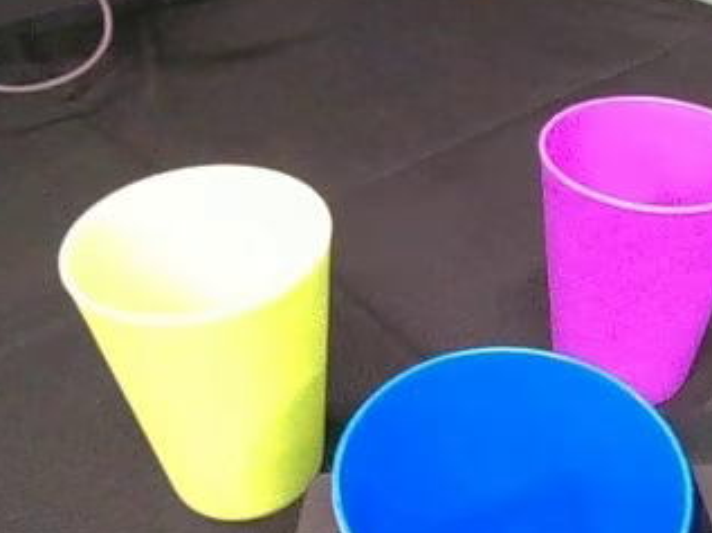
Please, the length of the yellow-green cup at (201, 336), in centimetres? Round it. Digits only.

9

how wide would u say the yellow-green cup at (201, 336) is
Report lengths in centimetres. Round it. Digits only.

5

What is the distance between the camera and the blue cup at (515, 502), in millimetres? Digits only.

195

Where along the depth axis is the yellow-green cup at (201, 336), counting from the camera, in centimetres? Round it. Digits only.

19

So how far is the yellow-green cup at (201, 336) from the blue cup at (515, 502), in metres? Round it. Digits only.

0.08

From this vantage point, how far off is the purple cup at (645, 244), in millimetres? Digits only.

228

